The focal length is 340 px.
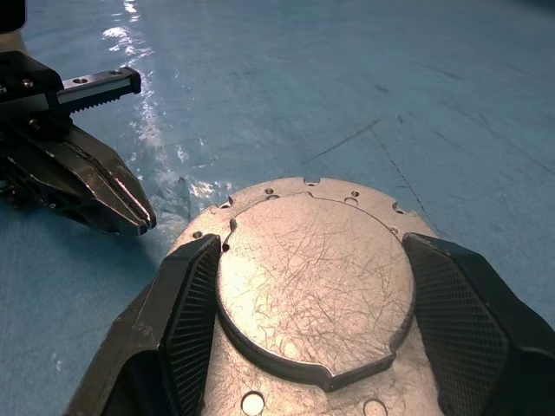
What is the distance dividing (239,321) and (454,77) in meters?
0.303

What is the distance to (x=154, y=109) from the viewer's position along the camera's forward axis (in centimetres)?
25.5

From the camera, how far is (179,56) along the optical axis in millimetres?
327

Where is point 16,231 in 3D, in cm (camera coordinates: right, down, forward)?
(-12.8, 1.1, 16.9)

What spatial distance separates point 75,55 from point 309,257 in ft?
1.151

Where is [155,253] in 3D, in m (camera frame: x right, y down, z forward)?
(-0.055, 0.021, 0.161)

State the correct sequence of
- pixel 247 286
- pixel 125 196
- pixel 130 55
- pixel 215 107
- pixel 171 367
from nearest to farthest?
pixel 171 367 → pixel 247 286 → pixel 125 196 → pixel 215 107 → pixel 130 55

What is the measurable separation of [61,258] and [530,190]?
0.244 metres

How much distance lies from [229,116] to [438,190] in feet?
0.489

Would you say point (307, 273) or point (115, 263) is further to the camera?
point (115, 263)

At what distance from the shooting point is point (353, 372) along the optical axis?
3.05 inches

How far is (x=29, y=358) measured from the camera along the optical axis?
0.127m

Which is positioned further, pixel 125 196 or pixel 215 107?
pixel 215 107

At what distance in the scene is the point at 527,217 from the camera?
0.170 meters

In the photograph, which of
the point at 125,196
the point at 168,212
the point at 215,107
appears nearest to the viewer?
the point at 125,196

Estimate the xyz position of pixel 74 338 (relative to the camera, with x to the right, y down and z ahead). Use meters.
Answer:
(-0.079, 0.051, 0.134)

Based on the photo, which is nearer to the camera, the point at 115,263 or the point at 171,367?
the point at 171,367

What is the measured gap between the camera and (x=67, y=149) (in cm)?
14.0

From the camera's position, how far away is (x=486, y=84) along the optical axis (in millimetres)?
285

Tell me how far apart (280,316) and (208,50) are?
1.044ft

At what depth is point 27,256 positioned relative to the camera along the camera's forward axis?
16.0cm

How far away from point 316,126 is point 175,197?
0.110 m

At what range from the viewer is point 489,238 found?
0.531 feet
